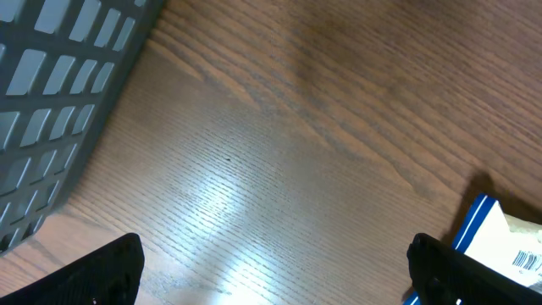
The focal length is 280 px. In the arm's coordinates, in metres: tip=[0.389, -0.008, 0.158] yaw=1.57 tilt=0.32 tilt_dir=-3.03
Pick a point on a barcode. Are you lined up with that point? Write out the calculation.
Barcode: at (528, 261)
Spot straight below the gripper: (278, 164)
Error right in the image ≈ 0.228 m
Error up in the image ≈ -0.082 m
Image right, in the arm's axes = (cos(yaw), sin(yaw)) = (cos(1.57), sin(1.57)) = (0.001, 1.000)
Image up, in the arm's axes = (-sin(yaw), cos(yaw)) = (-1.000, 0.001)
Move = error right · image right + error up · image up = 0.228 · (0.001, 1.000) + (-0.082) · (-1.000, 0.001) = (0.082, 0.228) m
New position = tip + move = (0.389, -0.008) + (0.082, 0.228) = (0.471, 0.220) m
Distance to move = √(0.082² + 0.228²) = 0.242 m
Lined up (within 0.02 m)? 0.242 ≥ 0.02, so no
